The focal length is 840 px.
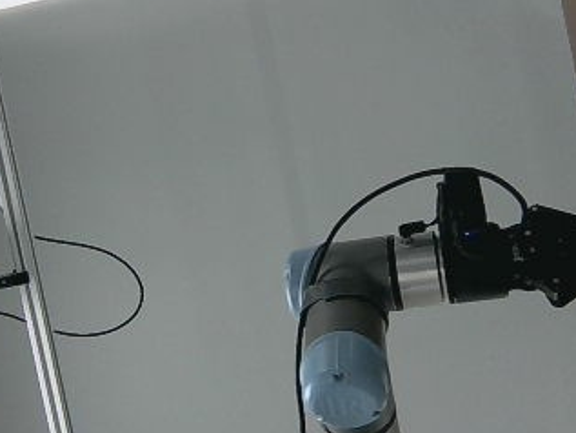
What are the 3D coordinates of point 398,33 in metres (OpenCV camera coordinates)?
(0.293, -0.484, 2.219)

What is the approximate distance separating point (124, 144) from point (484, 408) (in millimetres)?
1201

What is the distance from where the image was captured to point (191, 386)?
235.0 cm

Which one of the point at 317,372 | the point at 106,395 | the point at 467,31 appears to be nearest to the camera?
the point at 317,372

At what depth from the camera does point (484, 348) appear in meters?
2.235

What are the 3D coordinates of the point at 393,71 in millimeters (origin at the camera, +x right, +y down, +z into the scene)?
(280, -384, 2229)

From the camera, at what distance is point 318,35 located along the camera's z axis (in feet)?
7.331

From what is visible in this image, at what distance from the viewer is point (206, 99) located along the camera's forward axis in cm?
227.2

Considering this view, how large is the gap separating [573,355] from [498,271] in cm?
157.2

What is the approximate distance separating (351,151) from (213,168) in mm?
378

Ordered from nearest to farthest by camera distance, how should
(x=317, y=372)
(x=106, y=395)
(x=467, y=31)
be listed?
(x=317, y=372), (x=467, y=31), (x=106, y=395)

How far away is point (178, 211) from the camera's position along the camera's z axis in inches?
90.82

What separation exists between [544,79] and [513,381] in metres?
0.798

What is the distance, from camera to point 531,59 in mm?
2197

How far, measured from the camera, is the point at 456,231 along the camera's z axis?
78.2 centimetres

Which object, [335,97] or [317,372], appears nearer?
[317,372]

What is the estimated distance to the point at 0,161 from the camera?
133.5cm

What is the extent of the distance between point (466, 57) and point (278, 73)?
0.496 metres

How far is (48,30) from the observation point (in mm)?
2291

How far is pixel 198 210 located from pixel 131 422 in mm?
635

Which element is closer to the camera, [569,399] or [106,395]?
[569,399]

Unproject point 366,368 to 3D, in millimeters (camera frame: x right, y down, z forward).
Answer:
(66, 128, 712)
